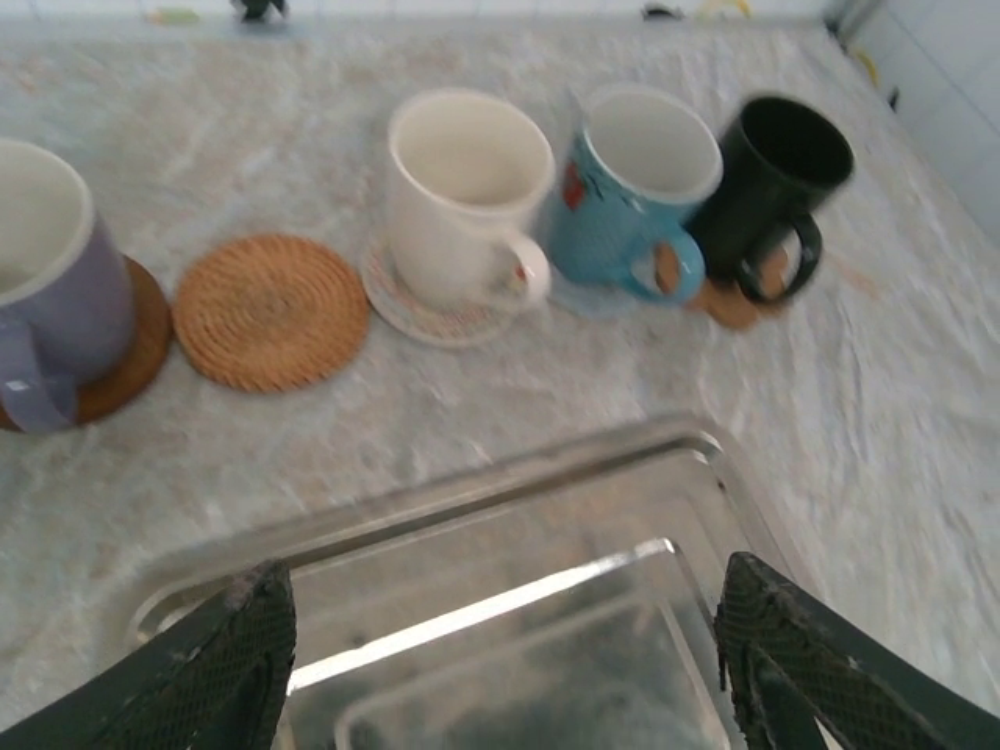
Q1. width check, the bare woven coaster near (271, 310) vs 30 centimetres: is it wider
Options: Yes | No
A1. No

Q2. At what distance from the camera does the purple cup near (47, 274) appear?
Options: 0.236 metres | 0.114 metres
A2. 0.236 metres

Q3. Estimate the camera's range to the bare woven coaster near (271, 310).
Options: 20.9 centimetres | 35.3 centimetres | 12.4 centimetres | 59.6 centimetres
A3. 35.3 centimetres

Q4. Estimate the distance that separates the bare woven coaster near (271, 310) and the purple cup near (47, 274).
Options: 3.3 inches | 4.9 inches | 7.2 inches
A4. 4.9 inches

